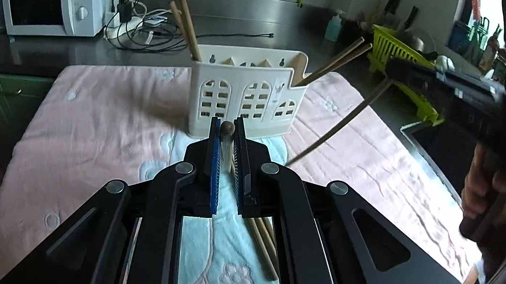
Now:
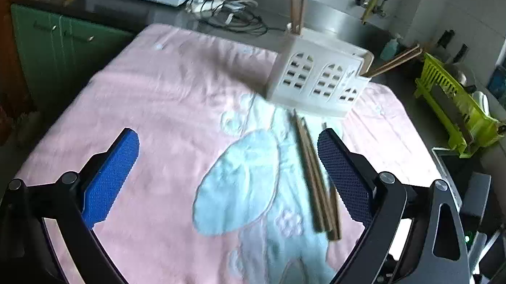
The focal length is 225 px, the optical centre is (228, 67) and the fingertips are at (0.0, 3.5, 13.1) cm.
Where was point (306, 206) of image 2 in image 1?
[251, 255]
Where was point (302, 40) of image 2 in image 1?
[208, 66]
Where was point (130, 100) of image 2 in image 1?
[48, 169]
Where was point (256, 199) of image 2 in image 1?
[192, 260]
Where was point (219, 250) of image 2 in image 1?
out of view
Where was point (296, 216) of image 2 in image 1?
[242, 269]
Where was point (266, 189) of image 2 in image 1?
[201, 246]
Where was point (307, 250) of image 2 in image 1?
out of view
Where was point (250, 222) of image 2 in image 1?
out of view
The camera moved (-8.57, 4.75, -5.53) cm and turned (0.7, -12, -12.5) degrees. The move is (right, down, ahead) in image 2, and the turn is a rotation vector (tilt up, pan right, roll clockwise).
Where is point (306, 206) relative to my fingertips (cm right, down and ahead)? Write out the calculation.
Same point in image 1: (251, 255)
Lens distortion: too large to triangulate
Estimated depth ≈ 24.4 cm
Right of the camera ≈ 10.4 cm
Down from the camera ≈ 18.6 cm
From the fingertips = (right, down, depth) − fingertips = (10.4, 18.6, 24.4) − (0.0, 3.5, 13.1) = (10.4, 15.1, 11.3) cm
Between the fingers? no
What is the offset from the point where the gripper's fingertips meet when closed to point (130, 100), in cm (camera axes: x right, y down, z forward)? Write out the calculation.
Same point in image 1: (48, 169)
Lens distortion: too large to triangulate
Estimated depth ≈ 33.0 cm
Right of the camera ≈ -15.6 cm
Down from the camera ≈ 5.3 cm
From the fingertips = (right, down, depth) − fingertips = (-15.6, 5.3, 33.0) − (0.0, 3.5, 13.1) = (-15.6, 1.8, 19.9) cm
Between the fingers? no
